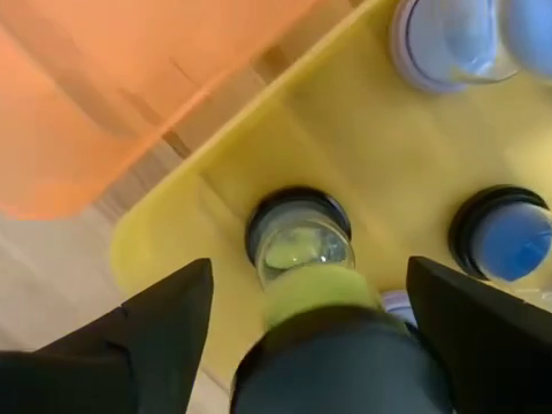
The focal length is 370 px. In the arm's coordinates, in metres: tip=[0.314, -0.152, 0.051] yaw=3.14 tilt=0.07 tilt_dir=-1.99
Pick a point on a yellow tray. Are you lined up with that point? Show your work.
Yellow tray: pixel (339, 132)
Where the gripper would land: (317, 270)
Gap right in the image ~ 0.016 m
Gap up in the image ~ 0.034 m
Image right, in the arm's axes = (cos(yaw), sin(yaw)) = (cos(3.14), sin(3.14)) = (-1.000, 0.002)
Image up, in the arm's axes = (-sin(yaw), cos(yaw)) = (-0.002, -1.000)
Move = gap right * image right + gap up * image up = 0.016 * (-1.000, 0.002) + 0.034 * (-0.002, -1.000) = (-0.016, -0.034) m
Target = tip + move = (0.314, -0.152) + (-0.016, -0.034) = (0.298, -0.186) m
Length of the move = sqrt((-0.016)**2 + (-0.034)**2) = 0.038 m
Lined up (within 0.02 m)? 0.038 >= 0.02, so no
